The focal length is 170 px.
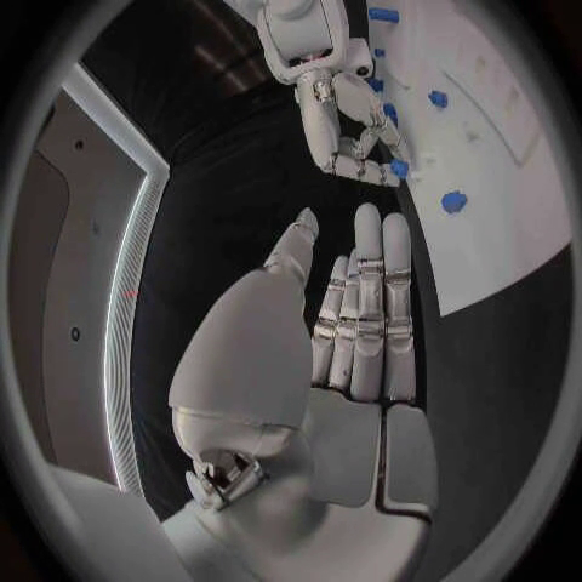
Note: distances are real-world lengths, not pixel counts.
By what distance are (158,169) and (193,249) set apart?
1175mm

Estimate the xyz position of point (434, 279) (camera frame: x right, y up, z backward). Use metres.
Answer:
(0.183, 0.012, -0.173)

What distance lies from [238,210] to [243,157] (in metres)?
0.46

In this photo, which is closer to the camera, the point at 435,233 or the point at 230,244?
the point at 435,233

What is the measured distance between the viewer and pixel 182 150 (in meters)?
1.28

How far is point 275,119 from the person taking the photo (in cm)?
111.5

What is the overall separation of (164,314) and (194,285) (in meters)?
0.25

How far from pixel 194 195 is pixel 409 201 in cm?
133.5

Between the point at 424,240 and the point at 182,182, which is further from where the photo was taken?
the point at 182,182

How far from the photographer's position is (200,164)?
1.19 meters

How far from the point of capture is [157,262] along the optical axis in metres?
0.93

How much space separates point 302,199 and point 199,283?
2.051 feet

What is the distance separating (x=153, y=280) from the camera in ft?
2.90

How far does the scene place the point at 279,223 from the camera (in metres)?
0.78

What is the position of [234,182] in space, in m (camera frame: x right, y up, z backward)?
(-0.394, 0.569, -0.968)

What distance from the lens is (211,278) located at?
30.54 inches

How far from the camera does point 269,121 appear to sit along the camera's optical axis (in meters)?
1.12

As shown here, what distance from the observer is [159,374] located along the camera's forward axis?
0.67 meters

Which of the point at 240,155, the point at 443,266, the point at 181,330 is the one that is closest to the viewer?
the point at 443,266

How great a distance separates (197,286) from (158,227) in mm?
806

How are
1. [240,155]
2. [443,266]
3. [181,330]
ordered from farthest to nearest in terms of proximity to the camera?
[240,155] → [181,330] → [443,266]

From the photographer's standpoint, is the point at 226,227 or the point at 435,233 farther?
the point at 226,227

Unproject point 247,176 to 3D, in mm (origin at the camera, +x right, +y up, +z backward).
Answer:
(-300, 587, -952)
